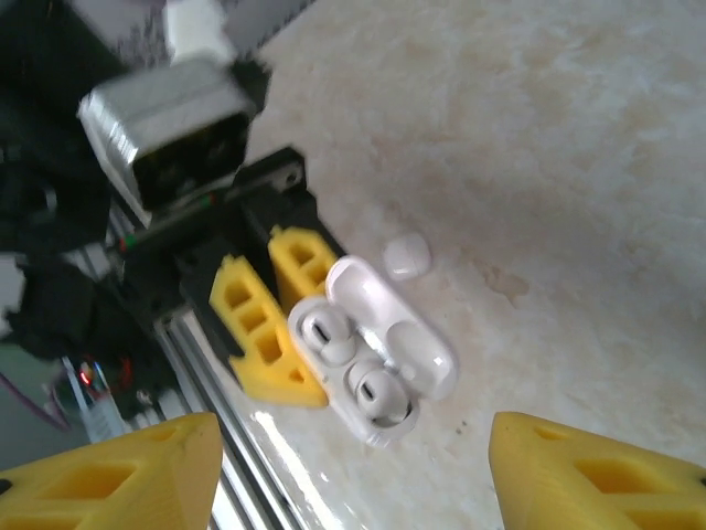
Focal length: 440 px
Q1. What is the vector from the point where the gripper's fingertips close together to the lid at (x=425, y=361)? Camera axes: x right, y down, z forward. Unit: m.
A1. [0.023, -0.005, 0.050]

Q2. Suppose the fingertips of the gripper sit at the origin. Along the camera axes, x right, y down, z forward, where is the white earbud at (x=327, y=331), in m?
A2. [-0.010, -0.014, 0.056]

